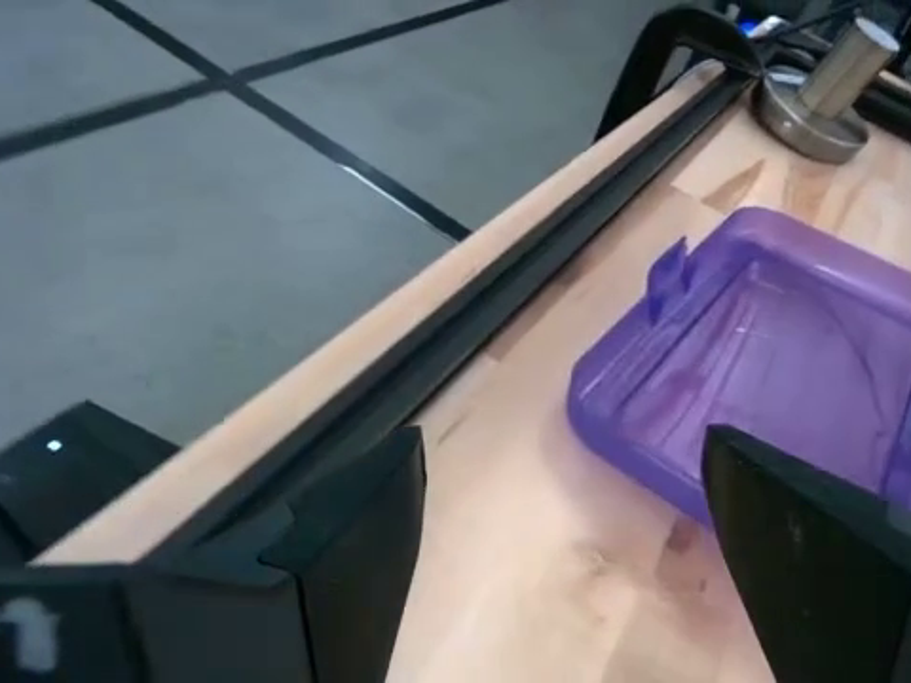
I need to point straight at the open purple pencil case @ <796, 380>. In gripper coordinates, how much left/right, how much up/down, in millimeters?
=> right by 121 / down by 57
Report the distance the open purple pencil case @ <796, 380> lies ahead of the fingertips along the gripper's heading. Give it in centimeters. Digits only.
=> 16.9
